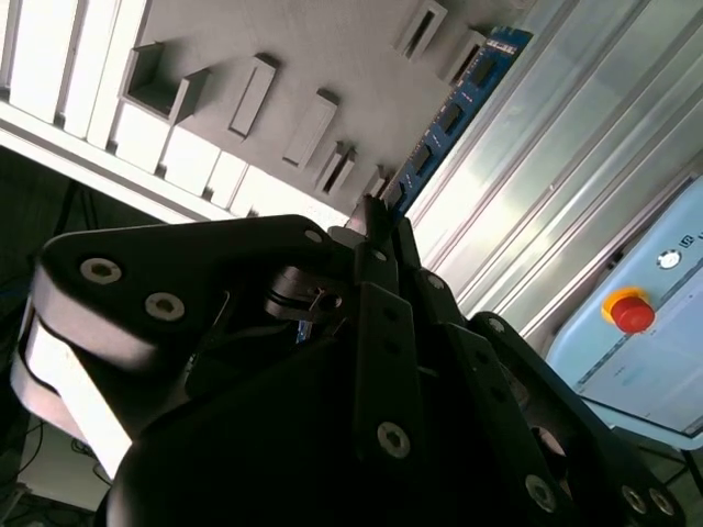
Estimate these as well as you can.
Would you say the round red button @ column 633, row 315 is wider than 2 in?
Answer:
no
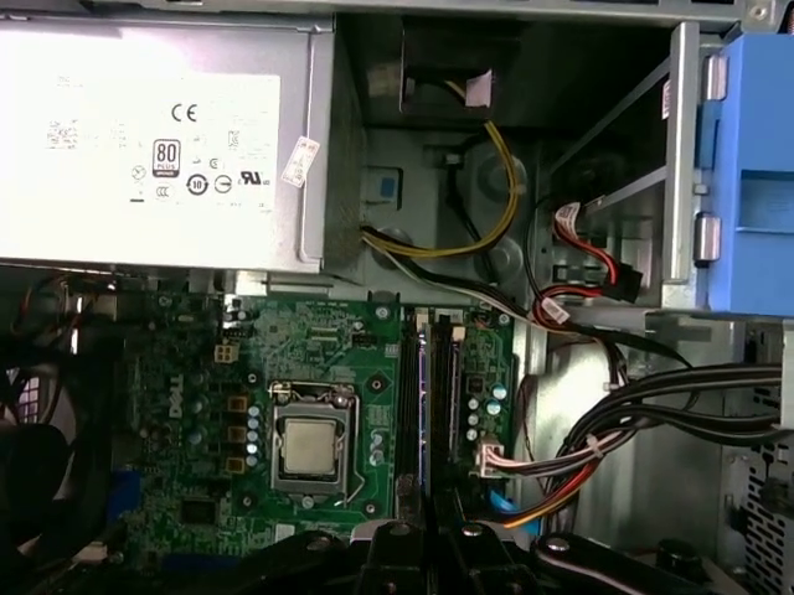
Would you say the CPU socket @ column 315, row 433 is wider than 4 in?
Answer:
no
